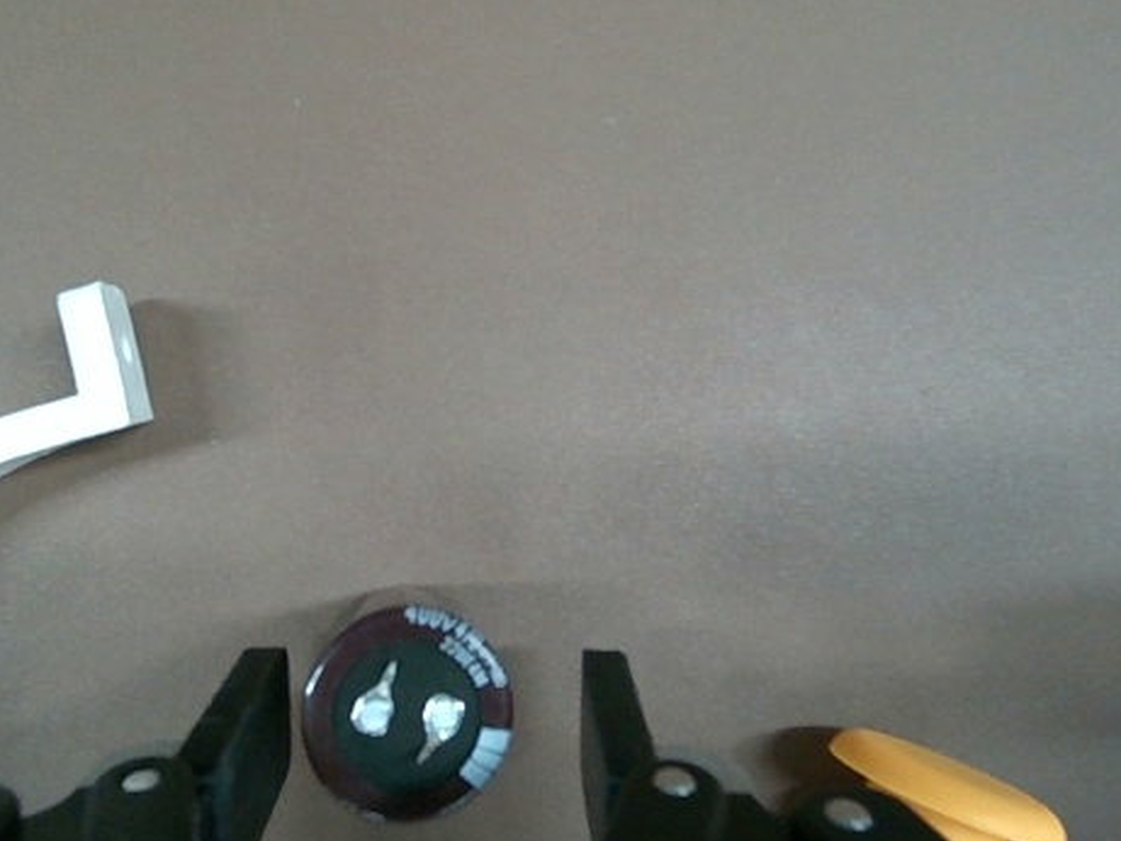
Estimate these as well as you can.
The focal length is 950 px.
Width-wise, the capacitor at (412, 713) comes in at 0.030 meters.
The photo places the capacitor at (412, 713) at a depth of 0.133 meters.
